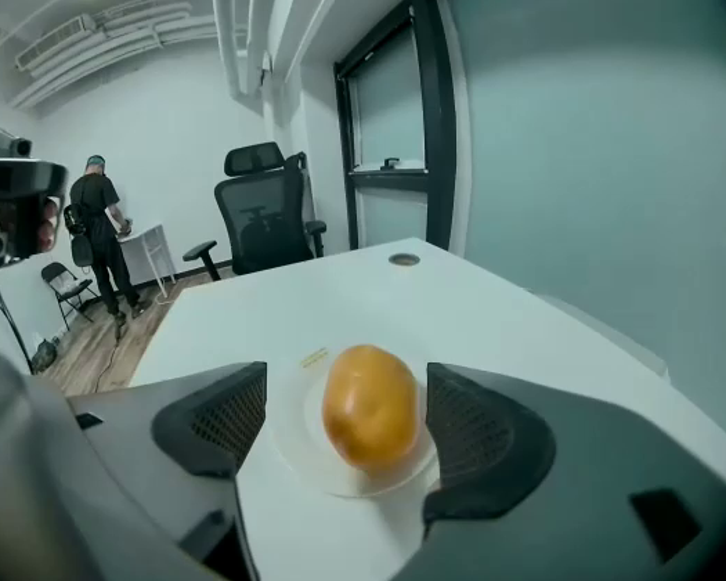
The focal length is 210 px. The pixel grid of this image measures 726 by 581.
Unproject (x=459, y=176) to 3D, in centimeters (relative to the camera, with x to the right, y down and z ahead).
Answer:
(41.8, -46.6, 76.3)

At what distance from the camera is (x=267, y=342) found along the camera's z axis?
11.16 inches

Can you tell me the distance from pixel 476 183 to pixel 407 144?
46.4 centimetres

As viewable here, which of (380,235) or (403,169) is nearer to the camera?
(403,169)

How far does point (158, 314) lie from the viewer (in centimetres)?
144.6

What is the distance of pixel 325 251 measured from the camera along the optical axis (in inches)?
69.53

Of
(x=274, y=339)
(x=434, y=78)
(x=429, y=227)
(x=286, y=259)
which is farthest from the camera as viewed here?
(x=286, y=259)

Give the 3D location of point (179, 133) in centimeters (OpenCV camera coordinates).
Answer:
(-201.6, -167.6, 138.3)

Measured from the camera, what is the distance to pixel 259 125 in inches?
70.22

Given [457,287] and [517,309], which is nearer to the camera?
[517,309]

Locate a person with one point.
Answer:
(101,235)

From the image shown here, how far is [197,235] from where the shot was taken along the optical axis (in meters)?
2.018

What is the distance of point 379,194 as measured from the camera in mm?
1326

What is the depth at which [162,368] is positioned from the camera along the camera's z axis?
8.86 inches

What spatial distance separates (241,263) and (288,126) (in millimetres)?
1613

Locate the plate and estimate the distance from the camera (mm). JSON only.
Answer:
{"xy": [302, 448], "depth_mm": 169}

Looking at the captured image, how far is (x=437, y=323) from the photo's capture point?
308mm

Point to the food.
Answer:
(369, 406)

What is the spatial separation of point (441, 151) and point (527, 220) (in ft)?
1.362

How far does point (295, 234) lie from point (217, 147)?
183.3 centimetres
